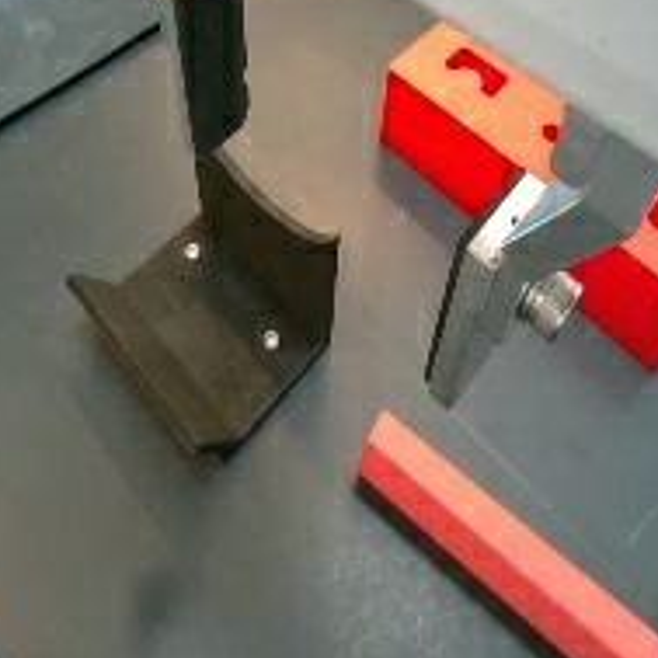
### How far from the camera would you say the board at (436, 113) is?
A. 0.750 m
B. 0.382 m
B. 0.382 m

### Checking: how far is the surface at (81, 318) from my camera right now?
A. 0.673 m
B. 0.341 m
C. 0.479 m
B. 0.341 m

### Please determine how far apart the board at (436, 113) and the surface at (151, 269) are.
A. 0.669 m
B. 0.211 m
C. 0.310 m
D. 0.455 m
B. 0.211 m

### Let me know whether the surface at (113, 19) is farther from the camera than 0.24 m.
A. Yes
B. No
A. Yes

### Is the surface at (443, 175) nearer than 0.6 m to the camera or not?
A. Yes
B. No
A. Yes

